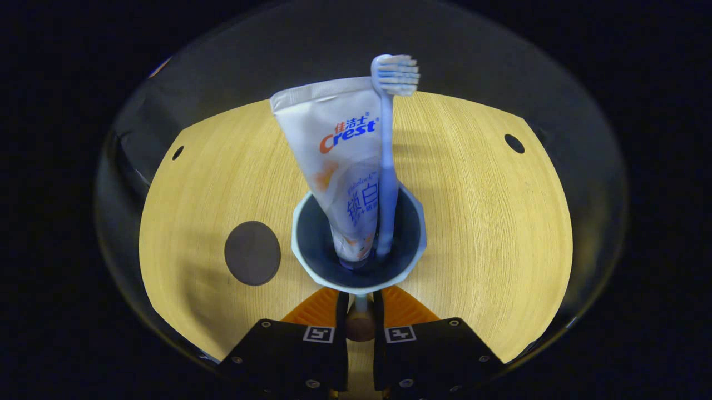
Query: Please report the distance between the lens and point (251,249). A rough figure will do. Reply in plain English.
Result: Point (251,249) sits about 183 millimeters away.
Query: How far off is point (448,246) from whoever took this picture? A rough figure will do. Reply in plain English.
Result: 172 millimeters from the camera.
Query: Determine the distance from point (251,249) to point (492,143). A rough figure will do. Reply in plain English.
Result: ~401 millimeters
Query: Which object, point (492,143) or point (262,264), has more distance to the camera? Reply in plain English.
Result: My answer is point (492,143).
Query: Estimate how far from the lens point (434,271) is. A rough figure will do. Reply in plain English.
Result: Close to 163 millimeters.
